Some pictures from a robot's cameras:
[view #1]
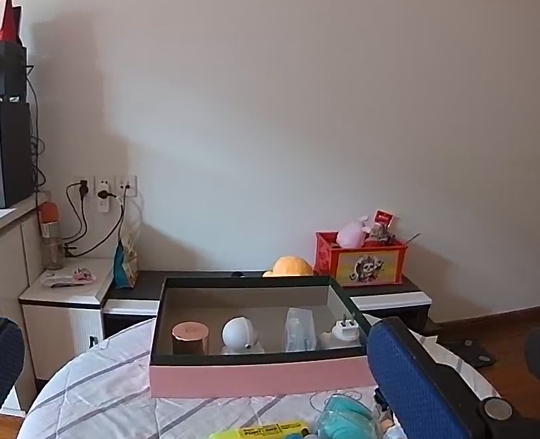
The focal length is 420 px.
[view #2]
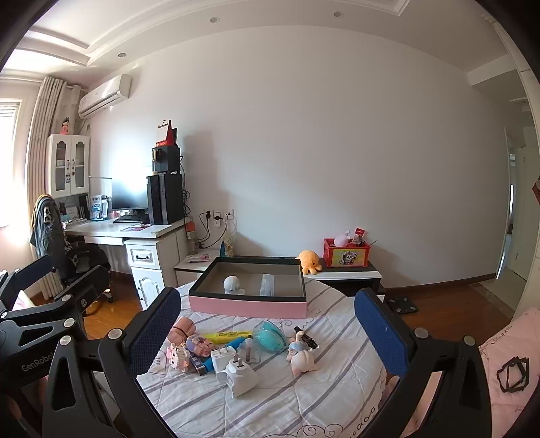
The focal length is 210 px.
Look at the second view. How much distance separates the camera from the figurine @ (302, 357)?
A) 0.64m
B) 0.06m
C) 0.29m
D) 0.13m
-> C) 0.29m
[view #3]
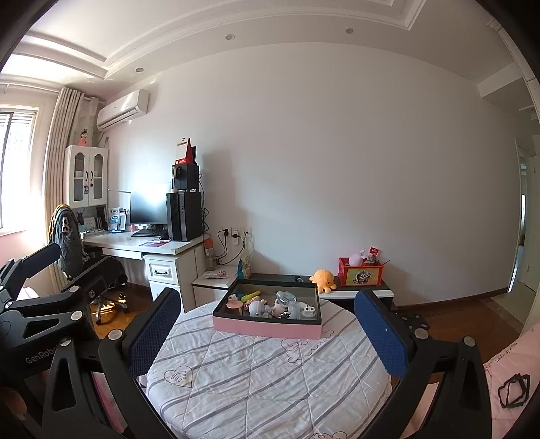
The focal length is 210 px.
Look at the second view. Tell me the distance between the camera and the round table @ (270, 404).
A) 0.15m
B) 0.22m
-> B) 0.22m
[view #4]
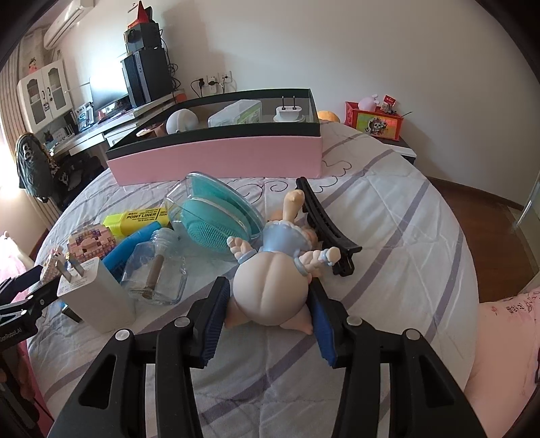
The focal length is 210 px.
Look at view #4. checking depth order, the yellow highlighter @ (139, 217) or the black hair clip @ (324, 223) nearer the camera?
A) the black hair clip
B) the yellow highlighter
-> A) the black hair clip
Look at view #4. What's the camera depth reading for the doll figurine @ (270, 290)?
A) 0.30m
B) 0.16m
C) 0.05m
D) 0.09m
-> D) 0.09m
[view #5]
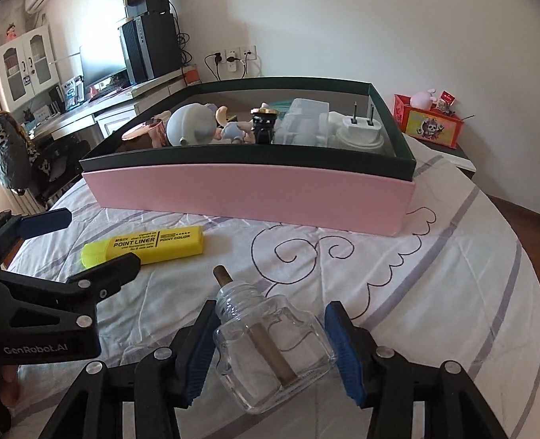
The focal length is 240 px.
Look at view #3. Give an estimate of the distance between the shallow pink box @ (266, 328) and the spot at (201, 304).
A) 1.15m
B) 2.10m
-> A) 1.15m
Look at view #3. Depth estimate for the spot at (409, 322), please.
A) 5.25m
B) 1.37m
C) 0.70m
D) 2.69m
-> B) 1.37m
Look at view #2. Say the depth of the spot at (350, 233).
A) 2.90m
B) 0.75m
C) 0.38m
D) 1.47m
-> D) 1.47m
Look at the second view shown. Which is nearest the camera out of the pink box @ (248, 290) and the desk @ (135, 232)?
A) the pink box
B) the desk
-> A) the pink box
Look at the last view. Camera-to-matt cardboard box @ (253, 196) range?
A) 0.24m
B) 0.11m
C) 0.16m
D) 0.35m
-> C) 0.16m
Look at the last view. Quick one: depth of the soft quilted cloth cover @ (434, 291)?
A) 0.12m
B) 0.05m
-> A) 0.12m
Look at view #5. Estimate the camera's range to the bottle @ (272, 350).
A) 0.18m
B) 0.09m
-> B) 0.09m
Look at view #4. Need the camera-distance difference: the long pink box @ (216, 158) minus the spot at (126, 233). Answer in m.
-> 0.04m
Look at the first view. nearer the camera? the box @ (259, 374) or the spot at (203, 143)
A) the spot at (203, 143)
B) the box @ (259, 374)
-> B) the box @ (259, 374)
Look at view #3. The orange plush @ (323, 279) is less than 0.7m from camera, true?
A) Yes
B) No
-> B) No
